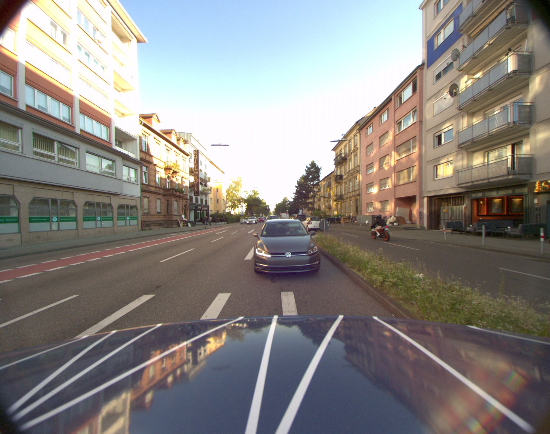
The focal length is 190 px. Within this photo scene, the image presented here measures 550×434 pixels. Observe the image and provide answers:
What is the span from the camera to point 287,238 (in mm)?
5925

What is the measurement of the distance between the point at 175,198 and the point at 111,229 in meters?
10.9

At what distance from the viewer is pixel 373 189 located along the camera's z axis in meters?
27.5

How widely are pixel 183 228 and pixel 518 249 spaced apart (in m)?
30.2

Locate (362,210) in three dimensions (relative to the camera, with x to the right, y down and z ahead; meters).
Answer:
(13.99, -1.38, 31.27)

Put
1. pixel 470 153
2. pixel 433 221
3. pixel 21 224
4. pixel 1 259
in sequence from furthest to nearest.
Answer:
pixel 433 221 → pixel 470 153 → pixel 21 224 → pixel 1 259

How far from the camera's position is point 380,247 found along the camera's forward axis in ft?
34.1

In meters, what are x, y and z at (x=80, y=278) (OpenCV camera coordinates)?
(-5.88, 1.79, 5.81)

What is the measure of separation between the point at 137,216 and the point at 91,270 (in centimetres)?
1820

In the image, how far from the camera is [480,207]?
1416 cm

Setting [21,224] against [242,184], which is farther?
[242,184]

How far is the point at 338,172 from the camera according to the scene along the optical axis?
139 ft

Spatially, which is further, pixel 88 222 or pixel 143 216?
pixel 143 216

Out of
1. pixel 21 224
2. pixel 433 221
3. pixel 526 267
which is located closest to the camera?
pixel 526 267

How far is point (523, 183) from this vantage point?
1095 centimetres

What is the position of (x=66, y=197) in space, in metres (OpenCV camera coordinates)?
(-15.73, -1.61, 14.50)

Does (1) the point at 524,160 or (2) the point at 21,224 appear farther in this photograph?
(2) the point at 21,224

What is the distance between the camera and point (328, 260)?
658 centimetres

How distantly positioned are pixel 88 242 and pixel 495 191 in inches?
1098

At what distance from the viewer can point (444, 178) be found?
52.9ft

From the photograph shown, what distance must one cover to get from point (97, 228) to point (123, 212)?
3.24 meters

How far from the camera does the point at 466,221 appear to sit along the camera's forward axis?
565 inches

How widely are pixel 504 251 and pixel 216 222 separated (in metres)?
39.8
